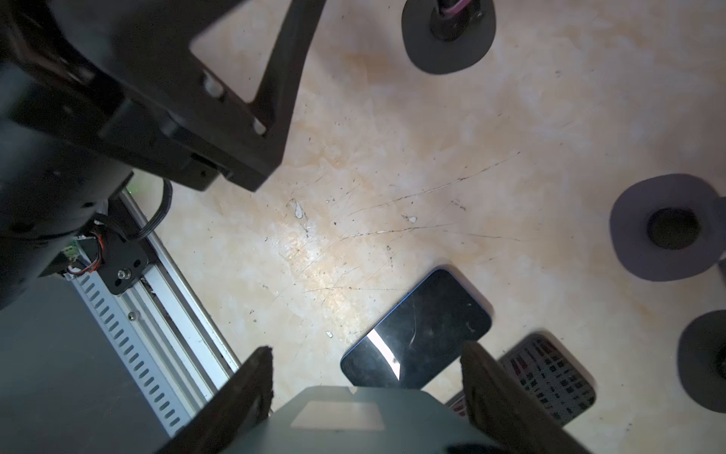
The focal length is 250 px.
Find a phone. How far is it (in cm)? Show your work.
Position in the image: (409, 347)
Edges: (387, 313), (440, 370)
Size in pixels = sqrt((440 - 387)^2 + (370 - 313)^2) = 78 px
True size ≈ 7.2 cm
Depth = focal length * true size / size in pixels = 250 * 7.2 / 78 = 23.1 cm
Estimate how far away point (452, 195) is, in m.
0.242
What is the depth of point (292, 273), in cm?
27.4
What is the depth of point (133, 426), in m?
0.314
